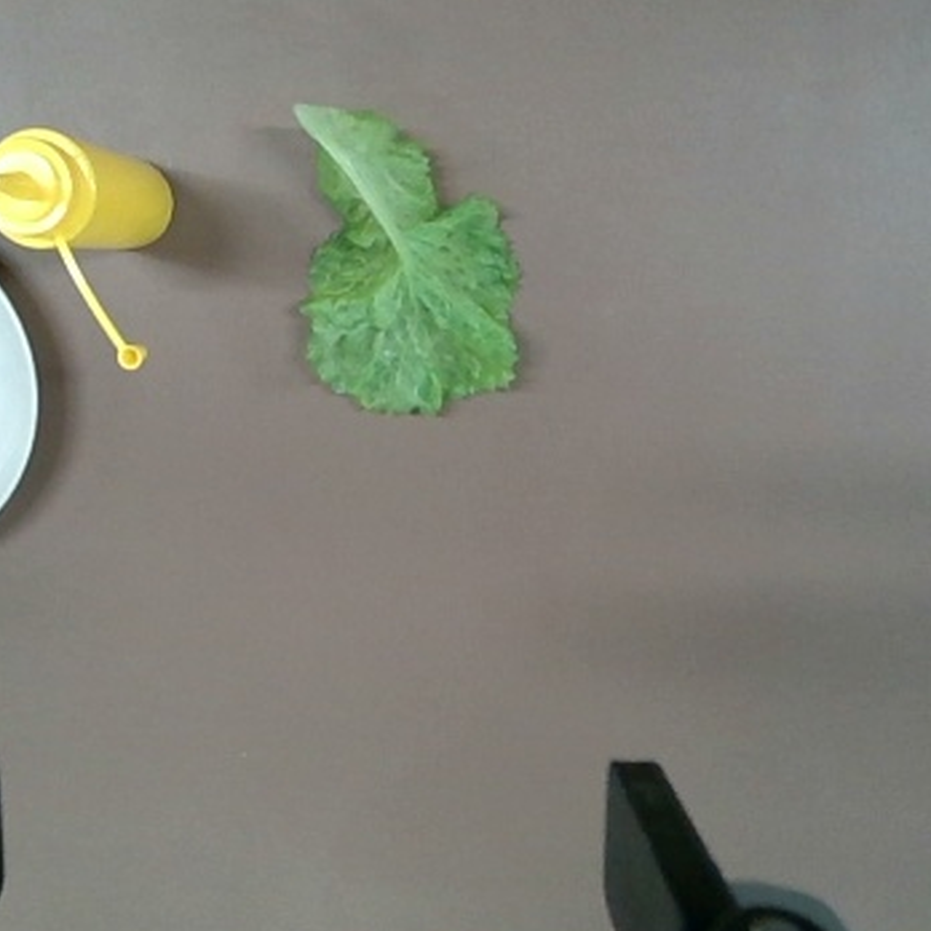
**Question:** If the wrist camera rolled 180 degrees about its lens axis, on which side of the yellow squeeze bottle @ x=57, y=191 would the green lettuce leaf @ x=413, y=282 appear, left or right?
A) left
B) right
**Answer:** A

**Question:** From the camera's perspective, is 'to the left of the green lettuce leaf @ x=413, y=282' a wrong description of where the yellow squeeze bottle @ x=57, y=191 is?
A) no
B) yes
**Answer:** A

